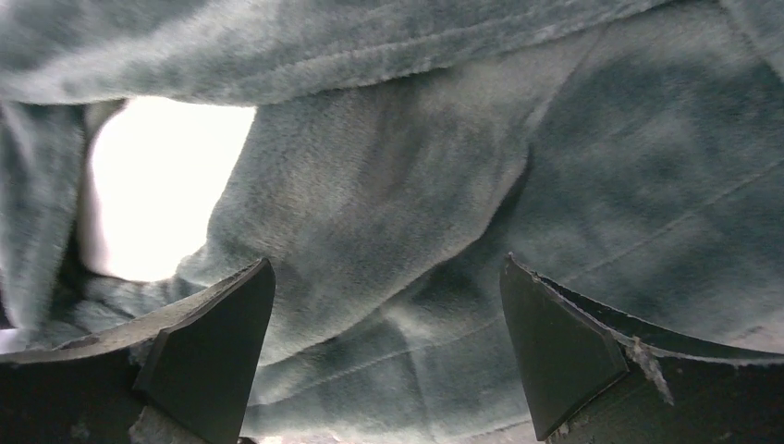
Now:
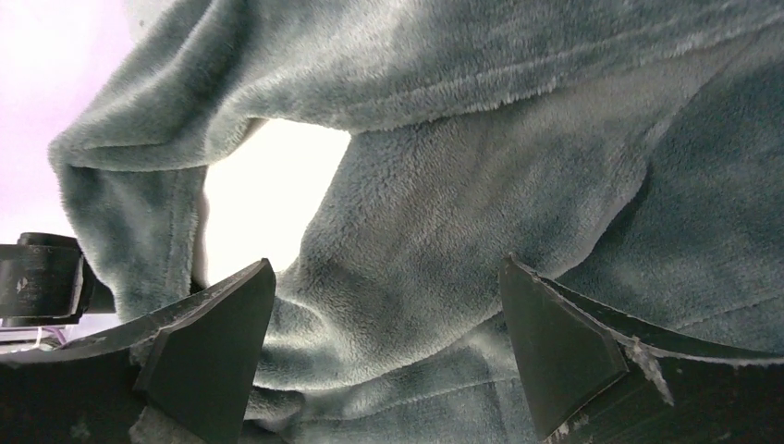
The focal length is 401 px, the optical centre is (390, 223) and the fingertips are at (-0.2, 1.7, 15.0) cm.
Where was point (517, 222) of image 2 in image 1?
[419, 200]
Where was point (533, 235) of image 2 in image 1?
[435, 211]
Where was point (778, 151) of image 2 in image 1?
[628, 131]
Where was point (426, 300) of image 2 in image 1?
[336, 279]
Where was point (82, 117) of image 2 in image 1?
out of view
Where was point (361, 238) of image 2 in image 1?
[266, 214]
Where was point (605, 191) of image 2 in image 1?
[493, 169]
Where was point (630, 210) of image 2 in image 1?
[520, 185]
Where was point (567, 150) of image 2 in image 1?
[460, 132]
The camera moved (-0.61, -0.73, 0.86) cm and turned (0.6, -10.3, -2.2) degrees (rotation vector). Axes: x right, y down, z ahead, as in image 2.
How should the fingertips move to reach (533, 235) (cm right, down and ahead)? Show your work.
Match in image 1: (435, 211)
Lens distortion: small
Without the rotation = (435, 211) rotated by (-0.6, 10.3, 2.2) degrees = (511, 218)
Disparity in x = 511 - 533 = -22 px
Pixels from centre = 511 - 390 = 121 px
Depth = (focal length × move right - pixels from centre × move ahead) / disparity = (401 × (-0.61) - 121 × 0.86) / (-22) = (-244.61 - 104.06) / (-22) = -348.67 / (-22) = 15.8 cm
Right of the camera = (x - centre x) × depth / focal length = (533 - 390) × 15.8 / 401 = 5.6 cm
Down from the camera = (y - centre y) × depth / focal length = (235 - 223) × 15.8 / 401 = 0.5 cm
From the fingertips = (right, down, depth) - fingertips = (5.6, 0.5, 15.8) - (-0.2, 1.7, 15.0) = (5.8, -1.2, 0.8) cm
Between the fingers? no
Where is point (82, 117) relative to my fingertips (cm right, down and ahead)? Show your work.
Match in image 1: out of view, so can't triangulate
Estimated depth ≈ 18.8 cm
Right of the camera ≈ -14.6 cm
Down from the camera ≈ -5.1 cm
From the fingertips = (right, down, depth) - fingertips = (-14.6, -5.1, 18.8) - (-0.2, 1.7, 15.0) = (-14.4, -6.8, 3.8) cm
Between the fingers? no
